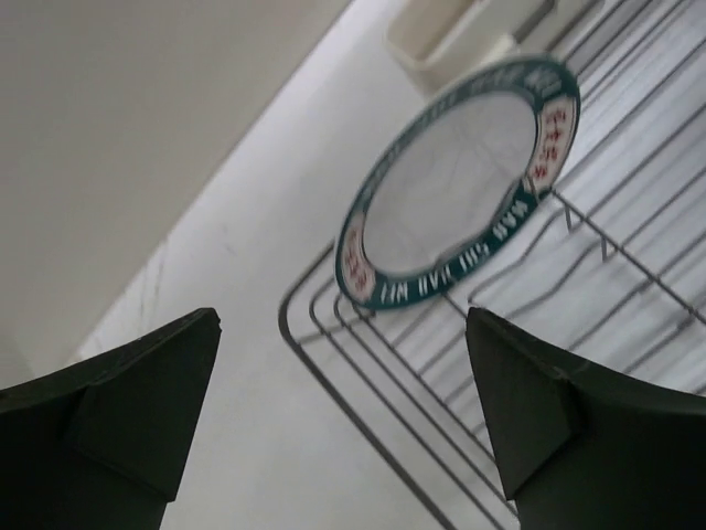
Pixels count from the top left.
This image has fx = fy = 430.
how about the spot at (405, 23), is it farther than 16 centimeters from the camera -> yes
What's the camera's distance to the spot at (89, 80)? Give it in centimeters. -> about 27.1 centimeters
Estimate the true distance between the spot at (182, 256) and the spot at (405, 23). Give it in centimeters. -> about 31.1 centimeters
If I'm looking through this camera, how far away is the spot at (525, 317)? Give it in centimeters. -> about 33.3 centimeters
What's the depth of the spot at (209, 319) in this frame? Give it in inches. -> about 5.6 inches
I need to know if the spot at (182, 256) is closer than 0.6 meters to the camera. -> yes
